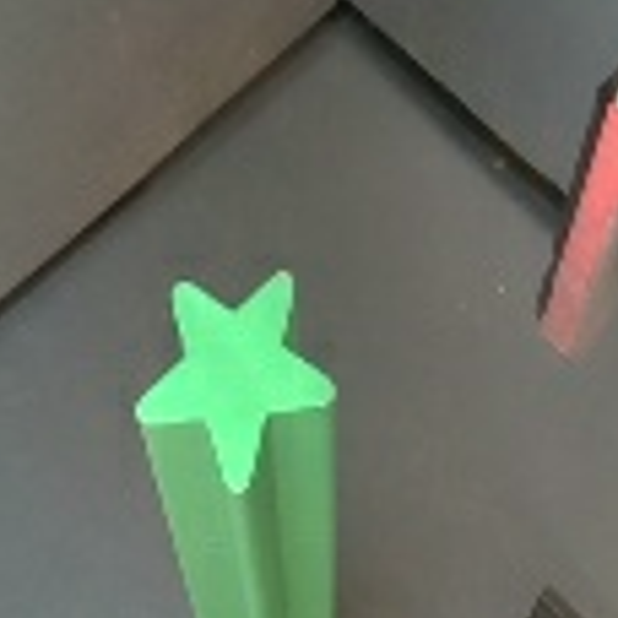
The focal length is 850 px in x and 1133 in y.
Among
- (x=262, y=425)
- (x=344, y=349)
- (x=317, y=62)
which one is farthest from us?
(x=317, y=62)

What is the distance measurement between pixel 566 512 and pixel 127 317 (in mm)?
176

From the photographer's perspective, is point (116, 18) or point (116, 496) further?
point (116, 18)

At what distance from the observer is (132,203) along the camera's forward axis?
364 mm

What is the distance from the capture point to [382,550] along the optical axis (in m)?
0.30

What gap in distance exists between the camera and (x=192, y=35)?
368 mm

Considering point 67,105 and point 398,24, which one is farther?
point 398,24

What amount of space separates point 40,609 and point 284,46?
8.41 inches

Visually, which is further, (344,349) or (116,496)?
(344,349)

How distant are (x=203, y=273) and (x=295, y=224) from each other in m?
0.04

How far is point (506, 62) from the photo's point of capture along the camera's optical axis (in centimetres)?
36.2

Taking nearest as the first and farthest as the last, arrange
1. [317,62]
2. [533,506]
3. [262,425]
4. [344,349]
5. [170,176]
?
[262,425] → [533,506] → [344,349] → [170,176] → [317,62]

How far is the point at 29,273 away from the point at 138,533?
3.77 inches

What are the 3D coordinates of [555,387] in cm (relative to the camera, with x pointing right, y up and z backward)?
(9.4, -2.2, -32.3)

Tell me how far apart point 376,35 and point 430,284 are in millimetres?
112

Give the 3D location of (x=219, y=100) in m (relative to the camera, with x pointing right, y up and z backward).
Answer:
(-0.040, 0.070, -0.378)

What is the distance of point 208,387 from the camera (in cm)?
15.2

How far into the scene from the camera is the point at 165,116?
36.5 cm

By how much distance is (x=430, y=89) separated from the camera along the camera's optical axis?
39.1 cm

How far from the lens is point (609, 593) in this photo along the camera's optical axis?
0.29m

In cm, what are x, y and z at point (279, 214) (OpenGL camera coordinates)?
(-1.3, 3.1, -36.1)

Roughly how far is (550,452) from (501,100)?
0.12 metres

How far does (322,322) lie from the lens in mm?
337
